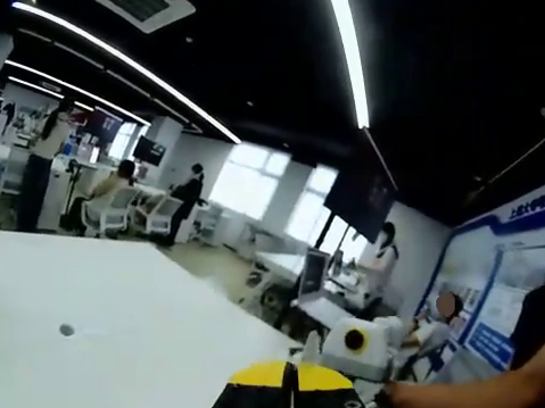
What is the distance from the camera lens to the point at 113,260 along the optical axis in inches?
30.97

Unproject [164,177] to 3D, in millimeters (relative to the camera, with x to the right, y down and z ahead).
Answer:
(-2841, -776, 5907)

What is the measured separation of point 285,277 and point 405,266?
2.617 metres

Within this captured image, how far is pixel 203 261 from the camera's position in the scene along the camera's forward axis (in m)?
3.482

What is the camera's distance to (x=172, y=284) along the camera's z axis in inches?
33.68

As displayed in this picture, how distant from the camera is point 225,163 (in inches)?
218.51

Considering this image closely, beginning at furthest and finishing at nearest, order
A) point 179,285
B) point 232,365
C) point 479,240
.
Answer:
point 479,240 → point 179,285 → point 232,365

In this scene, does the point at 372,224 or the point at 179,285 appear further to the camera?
the point at 372,224

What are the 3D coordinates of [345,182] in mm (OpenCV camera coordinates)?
(264, -84, 857)

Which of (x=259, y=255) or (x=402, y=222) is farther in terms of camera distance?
(x=402, y=222)

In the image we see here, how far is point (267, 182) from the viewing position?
5.067 metres

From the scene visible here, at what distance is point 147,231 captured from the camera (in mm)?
2652

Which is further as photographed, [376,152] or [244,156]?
[244,156]

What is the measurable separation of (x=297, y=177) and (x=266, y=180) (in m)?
0.652

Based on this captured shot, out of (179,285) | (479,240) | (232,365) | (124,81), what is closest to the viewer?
(232,365)

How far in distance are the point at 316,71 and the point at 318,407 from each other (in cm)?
299.6

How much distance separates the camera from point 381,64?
1.847 m

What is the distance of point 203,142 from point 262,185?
2.113 m

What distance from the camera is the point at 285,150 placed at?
5.150 metres

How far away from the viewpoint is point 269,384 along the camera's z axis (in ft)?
0.237

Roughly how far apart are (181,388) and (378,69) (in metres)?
2.629

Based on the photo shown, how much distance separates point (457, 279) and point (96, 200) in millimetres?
4329

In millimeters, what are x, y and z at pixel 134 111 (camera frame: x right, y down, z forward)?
(-3655, -2606, 5350)
